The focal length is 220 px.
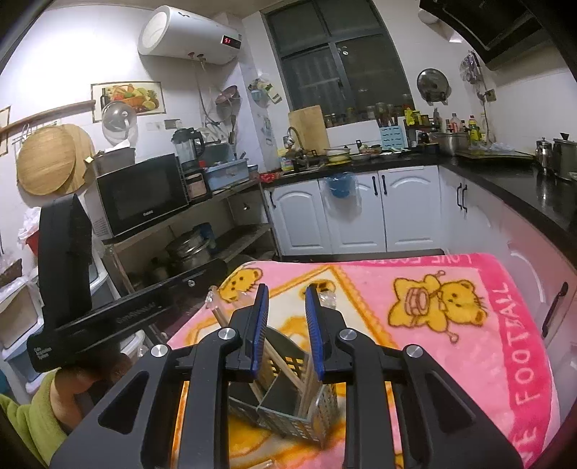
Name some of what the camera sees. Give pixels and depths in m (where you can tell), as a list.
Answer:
- pink blanket [469,325]
- perforated utensil caddy [289,408]: 0.216 m

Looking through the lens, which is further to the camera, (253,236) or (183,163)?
(253,236)

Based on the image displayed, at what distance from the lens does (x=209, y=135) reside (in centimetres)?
162.5

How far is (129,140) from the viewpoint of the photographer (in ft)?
3.280

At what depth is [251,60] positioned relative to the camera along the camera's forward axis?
5.440 ft

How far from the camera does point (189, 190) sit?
3.592 ft

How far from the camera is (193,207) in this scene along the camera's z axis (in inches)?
42.19

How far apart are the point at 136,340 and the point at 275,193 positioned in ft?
4.356

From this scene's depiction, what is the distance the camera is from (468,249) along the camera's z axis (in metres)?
0.739

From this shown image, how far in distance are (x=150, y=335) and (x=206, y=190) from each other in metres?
0.827

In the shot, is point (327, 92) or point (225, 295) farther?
point (327, 92)

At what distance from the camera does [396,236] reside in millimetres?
1395

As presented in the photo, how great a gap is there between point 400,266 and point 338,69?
1.967 meters

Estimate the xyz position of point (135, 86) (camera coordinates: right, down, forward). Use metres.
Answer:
(-1.035, -1.034, 0.972)

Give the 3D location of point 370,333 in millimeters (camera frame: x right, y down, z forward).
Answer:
(153, 175, 355)

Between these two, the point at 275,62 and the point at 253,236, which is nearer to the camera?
the point at 253,236

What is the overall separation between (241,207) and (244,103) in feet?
3.081

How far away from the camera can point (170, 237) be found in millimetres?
1313
